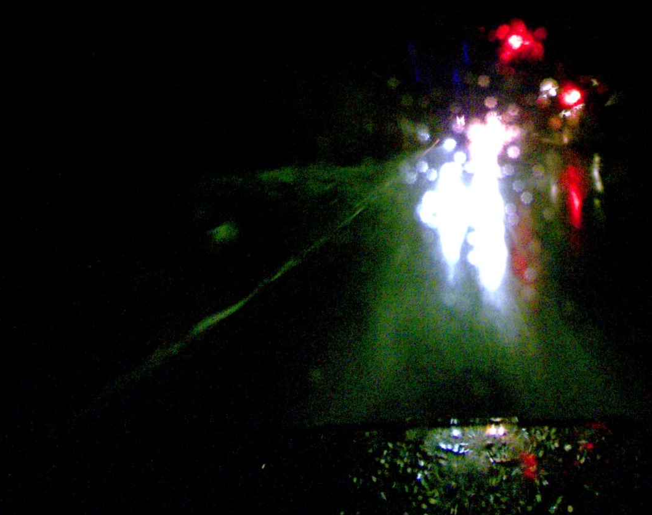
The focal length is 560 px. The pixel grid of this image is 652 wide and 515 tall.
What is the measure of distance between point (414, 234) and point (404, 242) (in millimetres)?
641

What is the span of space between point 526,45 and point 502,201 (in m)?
24.1

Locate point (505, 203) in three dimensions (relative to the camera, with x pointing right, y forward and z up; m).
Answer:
(3.73, 11.51, 1.05)

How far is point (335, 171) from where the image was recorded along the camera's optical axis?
21.8 metres

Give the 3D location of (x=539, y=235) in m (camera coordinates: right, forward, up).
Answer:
(3.15, 8.11, 0.25)

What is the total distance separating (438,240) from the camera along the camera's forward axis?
8293 millimetres

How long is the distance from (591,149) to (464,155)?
7.86 m

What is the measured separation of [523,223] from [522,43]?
2676 centimetres

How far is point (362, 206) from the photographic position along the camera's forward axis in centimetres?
1246

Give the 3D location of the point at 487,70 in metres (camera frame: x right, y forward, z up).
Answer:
(13.96, 46.87, 16.35)

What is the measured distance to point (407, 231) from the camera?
9.37m

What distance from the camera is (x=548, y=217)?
9599 millimetres

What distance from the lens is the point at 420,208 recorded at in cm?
1149

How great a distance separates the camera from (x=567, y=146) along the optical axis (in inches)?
1168

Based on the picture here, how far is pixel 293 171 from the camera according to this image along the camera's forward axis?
22.0 metres

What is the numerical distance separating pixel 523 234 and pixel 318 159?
17.5m

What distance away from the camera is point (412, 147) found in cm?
3053

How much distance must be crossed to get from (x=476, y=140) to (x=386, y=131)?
7258 mm
